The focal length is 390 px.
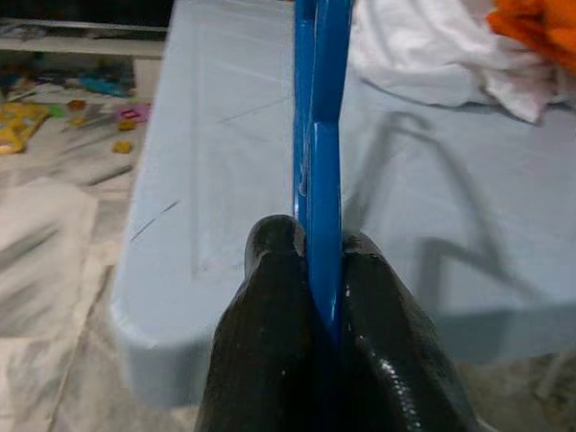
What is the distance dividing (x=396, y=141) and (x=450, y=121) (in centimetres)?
7.2

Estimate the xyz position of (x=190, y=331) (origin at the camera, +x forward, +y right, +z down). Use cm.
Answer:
(13.2, -3.3, 3.9)

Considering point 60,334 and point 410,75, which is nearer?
point 410,75

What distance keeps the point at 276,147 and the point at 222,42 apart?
269 mm

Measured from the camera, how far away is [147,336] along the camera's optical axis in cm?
12.8

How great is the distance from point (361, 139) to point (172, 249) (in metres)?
0.165

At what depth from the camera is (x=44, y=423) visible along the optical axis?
0.793m

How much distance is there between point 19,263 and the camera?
1.133 metres

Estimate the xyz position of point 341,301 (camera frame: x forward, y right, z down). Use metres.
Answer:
(0.069, 0.010, 0.015)

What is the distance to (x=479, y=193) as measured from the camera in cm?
23.1

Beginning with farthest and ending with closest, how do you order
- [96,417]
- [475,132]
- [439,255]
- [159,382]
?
1. [96,417]
2. [475,132]
3. [439,255]
4. [159,382]

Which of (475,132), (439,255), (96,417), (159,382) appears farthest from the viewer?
(96,417)

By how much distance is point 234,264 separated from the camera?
16.0 cm

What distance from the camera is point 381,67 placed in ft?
1.067

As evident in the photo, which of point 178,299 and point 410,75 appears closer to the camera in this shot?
point 178,299

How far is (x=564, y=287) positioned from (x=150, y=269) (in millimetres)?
178

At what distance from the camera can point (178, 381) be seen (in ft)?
0.441

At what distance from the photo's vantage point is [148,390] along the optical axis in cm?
12.6

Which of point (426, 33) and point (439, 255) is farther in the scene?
point (426, 33)

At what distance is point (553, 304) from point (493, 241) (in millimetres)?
41

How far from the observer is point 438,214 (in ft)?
0.683

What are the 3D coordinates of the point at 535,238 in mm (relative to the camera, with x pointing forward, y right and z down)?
(200, 127, 12)

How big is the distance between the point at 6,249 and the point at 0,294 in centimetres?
19.5
